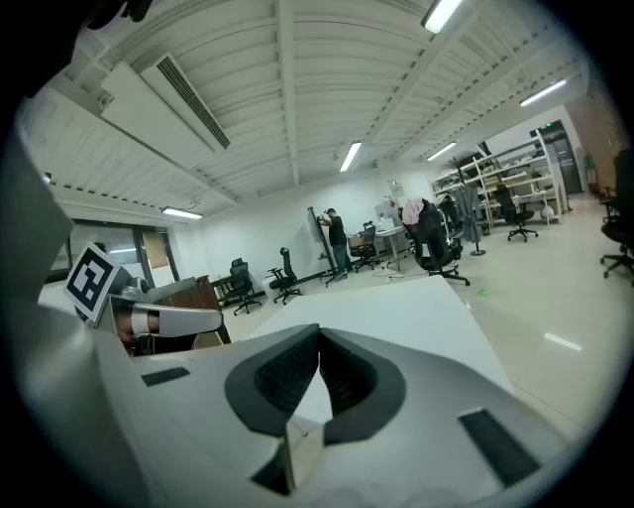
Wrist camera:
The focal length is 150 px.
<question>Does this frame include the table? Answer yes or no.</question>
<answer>Yes.</answer>
